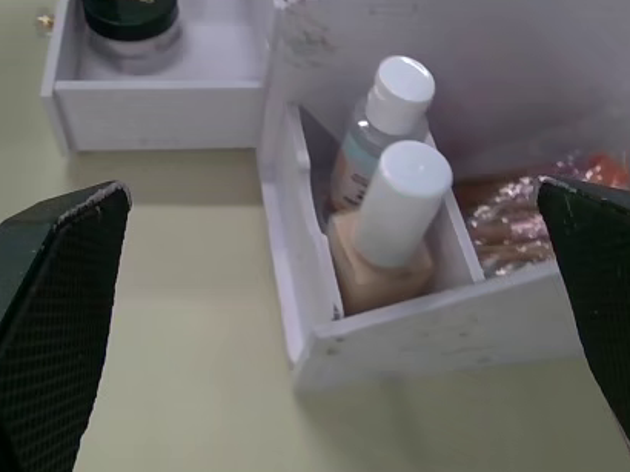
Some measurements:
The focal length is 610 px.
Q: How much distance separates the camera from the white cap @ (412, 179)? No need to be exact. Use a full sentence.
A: The camera is separated from the white cap @ (412, 179) by 19 cm.
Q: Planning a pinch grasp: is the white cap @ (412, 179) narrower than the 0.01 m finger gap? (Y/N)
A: N
